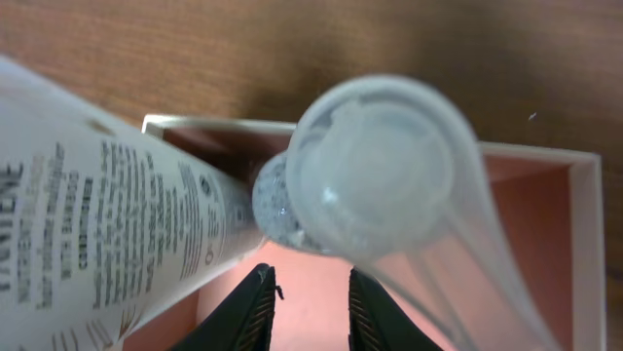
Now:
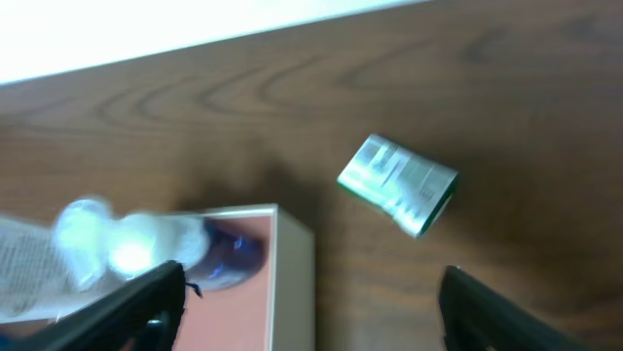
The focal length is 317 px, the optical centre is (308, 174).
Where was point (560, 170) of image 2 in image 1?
out of view
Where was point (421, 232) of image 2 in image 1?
out of view
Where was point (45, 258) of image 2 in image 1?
[159, 204]
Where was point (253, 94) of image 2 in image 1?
out of view
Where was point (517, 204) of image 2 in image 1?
out of view
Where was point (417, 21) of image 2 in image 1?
out of view
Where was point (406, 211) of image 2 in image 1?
out of view
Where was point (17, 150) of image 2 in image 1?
out of view
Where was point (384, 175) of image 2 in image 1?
out of view
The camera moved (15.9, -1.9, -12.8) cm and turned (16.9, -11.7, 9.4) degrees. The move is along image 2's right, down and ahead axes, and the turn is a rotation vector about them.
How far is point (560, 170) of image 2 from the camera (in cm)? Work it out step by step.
Match in image 1: out of view, so can't triangulate
Depth ≈ 26.0 cm
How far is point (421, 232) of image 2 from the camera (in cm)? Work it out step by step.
Match in image 1: out of view, so can't triangulate
Depth ≈ 25.5 cm
